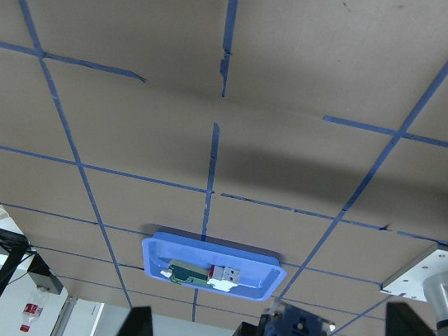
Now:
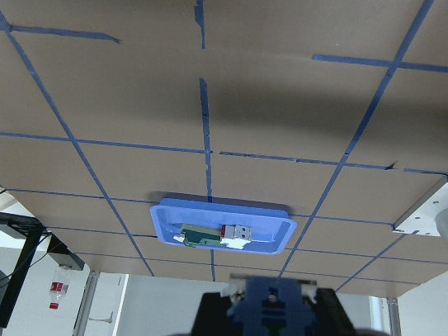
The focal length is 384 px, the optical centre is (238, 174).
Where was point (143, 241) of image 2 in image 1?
[128, 272]
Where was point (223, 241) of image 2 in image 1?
[210, 281]
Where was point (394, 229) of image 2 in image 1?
[382, 289]
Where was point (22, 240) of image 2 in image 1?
[4, 256]
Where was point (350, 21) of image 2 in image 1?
[362, 90]
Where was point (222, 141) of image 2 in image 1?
[225, 184]
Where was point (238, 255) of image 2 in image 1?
[223, 297]
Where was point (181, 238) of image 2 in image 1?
[168, 274]
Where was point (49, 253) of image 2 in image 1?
[29, 272]
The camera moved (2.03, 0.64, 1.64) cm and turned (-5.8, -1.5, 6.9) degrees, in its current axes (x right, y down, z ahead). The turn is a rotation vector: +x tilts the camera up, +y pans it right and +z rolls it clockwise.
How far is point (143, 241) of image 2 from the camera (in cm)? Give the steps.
In image 1: (128, 272)
Lens distortion: small
Corrected for the turn = (128, 272) rotated by (5.8, 1.5, -6.9) degrees = (151, 243)
Disparity in x = 151 - 143 = 8 px, too small to triangulate
Estimated depth ≈ 114.4 cm
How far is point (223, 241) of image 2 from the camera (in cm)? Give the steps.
In image 1: (210, 281)
Lens distortion: small
Corrected for the turn = (210, 281) rotated by (5.8, 1.5, -6.9) degrees = (231, 242)
Disparity in x = 231 - 223 = 8 px, too small to triangulate
Estimated depth ≈ 99.3 cm
